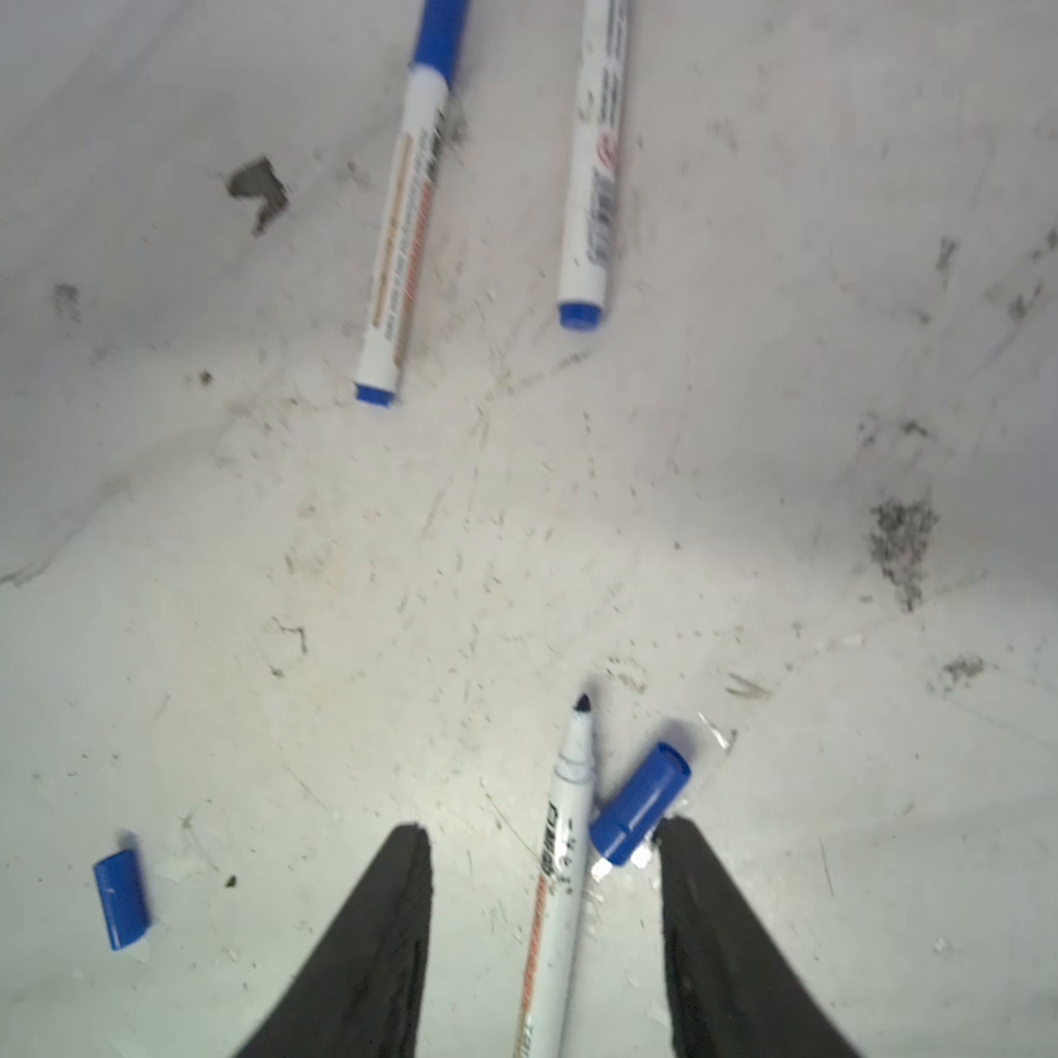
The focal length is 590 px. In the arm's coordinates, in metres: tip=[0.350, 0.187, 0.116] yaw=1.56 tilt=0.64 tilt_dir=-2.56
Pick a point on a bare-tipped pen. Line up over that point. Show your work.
Bare-tipped pen: at (560, 871)
Spot straight below the gripper: (647, 703)
Gap right in the picture: about -0.026 m
Gap up in the picture: about -0.046 m
Picture right, in the arm's axes = (cos(yaw), sin(yaw)) = (cos(1.56), sin(1.56)) = (0.011, 1.000)
Picture up, in the arm's axes = (-sin(yaw), cos(yaw)) = (-1.000, 0.011)
Move = gap right * picture right + gap up * picture up = -0.026 * (0.011, 1.000) + (-0.046) * (-1.000, 0.011) = (0.046, -0.027) m
Goal = tip + move = (0.350, 0.187) + (0.046, -0.027) = (0.396, 0.160) m
Length of the move = sqrt(0.046^2 + (-0.027)^2) = 0.053 m
Already lined up (within 0.02 m)? 0.053 >= 0.02, so no
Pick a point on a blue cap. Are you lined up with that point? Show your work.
Blue cap: at (641, 805)
Spot straight below the gripper: (647, 703)
Gap right in the picture: about -0.001 m
Gap up in the picture: about -0.025 m
Picture right, in the arm's axes = (cos(yaw), sin(yaw)) = (cos(1.56), sin(1.56)) = (0.011, 1.000)
Picture up, in the arm's axes = (-sin(yaw), cos(yaw)) = (-1.000, 0.011)
Move = gap right * picture right + gap up * picture up = -0.001 * (0.011, 1.000) + (-0.025) * (-1.000, 0.011) = (0.025, -0.001) m
Goal = tip + move = (0.350, 0.187) + (0.025, -0.001) = (0.375, 0.186) m
Length of the move = sqrt(0.025^2 + (-0.001)^2) = 0.025 m
Lined up (within 0.02 m)? 0.025 >= 0.02, so no
